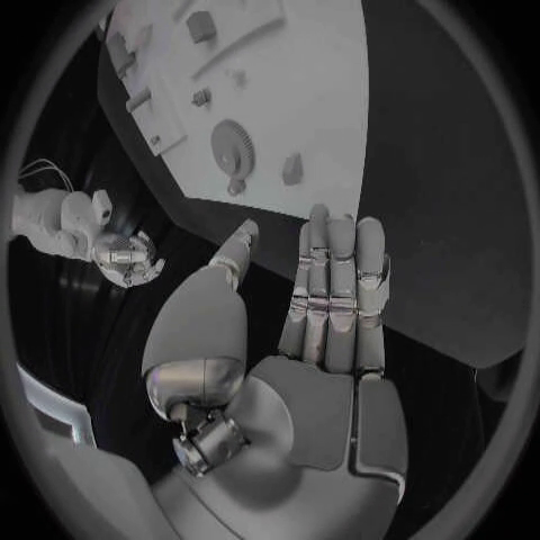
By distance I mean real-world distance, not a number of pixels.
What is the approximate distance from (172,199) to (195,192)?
20.0cm

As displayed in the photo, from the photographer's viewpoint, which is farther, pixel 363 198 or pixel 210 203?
pixel 210 203

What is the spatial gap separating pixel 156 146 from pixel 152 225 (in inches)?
32.35

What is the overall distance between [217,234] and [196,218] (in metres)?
0.085

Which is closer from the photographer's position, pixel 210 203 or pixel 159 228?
pixel 210 203

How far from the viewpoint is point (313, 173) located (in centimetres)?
12.8

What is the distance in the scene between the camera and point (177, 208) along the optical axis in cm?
43.0

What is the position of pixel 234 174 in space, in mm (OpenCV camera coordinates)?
(-41, -83, 152)

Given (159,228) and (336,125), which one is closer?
(336,125)

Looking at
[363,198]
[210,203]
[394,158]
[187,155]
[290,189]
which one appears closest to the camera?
[394,158]

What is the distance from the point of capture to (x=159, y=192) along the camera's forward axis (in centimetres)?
41.7

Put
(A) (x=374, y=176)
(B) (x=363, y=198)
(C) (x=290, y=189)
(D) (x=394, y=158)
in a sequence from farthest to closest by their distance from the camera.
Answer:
1. (C) (x=290, y=189)
2. (B) (x=363, y=198)
3. (A) (x=374, y=176)
4. (D) (x=394, y=158)

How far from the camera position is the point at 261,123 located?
113mm

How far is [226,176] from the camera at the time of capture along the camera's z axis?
0.188 meters

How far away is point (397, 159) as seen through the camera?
0.268 ft

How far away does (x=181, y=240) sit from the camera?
838mm

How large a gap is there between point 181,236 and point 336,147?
976 millimetres

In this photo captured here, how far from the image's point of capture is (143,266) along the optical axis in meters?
0.198

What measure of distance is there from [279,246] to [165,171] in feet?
1.019

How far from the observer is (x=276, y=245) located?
0.869 feet

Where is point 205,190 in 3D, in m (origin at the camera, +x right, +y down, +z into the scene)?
(-0.118, -0.113, 0.243)

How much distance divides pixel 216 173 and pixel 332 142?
159mm

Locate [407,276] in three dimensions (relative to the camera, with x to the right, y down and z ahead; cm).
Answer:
(16.4, 0.6, 14.3)
